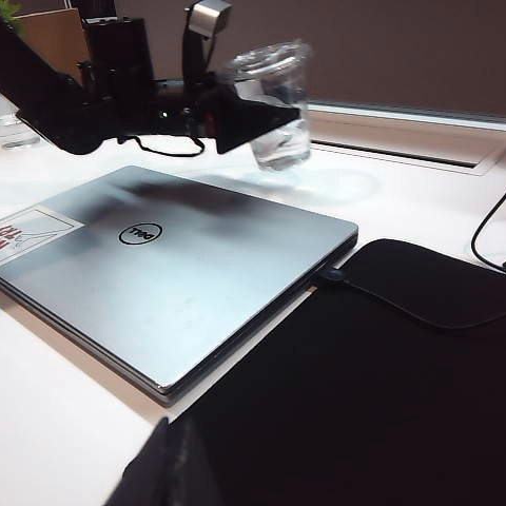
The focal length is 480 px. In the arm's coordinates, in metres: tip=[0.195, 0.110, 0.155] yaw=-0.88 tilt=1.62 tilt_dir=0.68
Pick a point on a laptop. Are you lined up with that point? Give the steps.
Laptop: at (157, 269)
Where the gripper would land, going straight down: below the image
Error right in the image: about -0.058 m
Error up in the image: about 0.266 m
Image right, in the arm's axes = (cos(yaw), sin(yaw)) = (cos(-0.88), sin(-0.88)) = (0.637, -0.771)
Image up, in the arm's axes = (-sin(yaw), cos(yaw)) = (0.771, 0.637)
Move = error right * image right + error up * image up = -0.058 * (0.637, -0.771) + 0.266 * (0.771, 0.637) = (0.168, 0.214) m
Target = tip + move = (0.195, 0.110) + (0.168, 0.214) = (0.363, 0.324) m
Length of the move = sqrt(0.168^2 + 0.214^2) = 0.272 m
Lined up (within 0.02 m)? 0.272 >= 0.02, so no
